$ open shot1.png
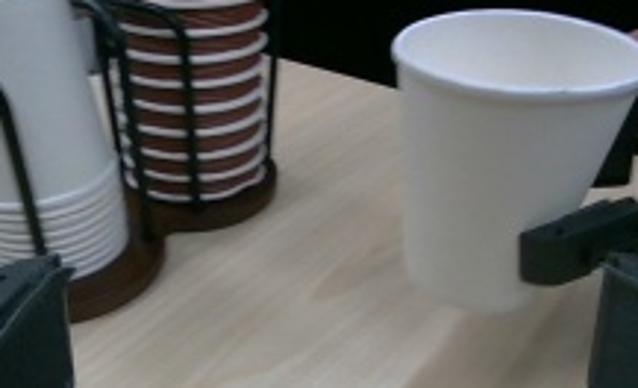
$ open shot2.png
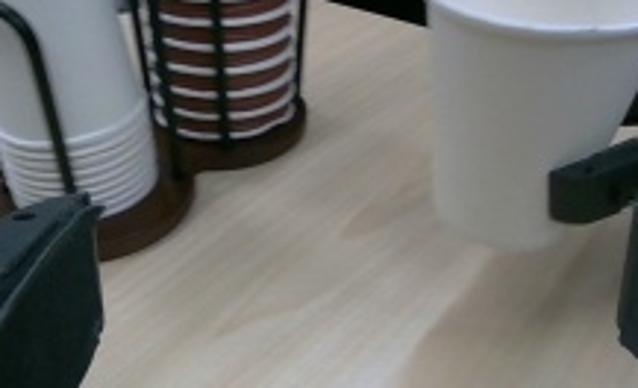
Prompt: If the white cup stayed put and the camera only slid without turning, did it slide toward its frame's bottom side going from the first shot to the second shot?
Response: Yes

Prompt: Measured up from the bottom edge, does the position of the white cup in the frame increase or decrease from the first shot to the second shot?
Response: Increase

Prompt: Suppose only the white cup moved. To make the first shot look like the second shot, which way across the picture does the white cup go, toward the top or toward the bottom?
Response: Toward the top

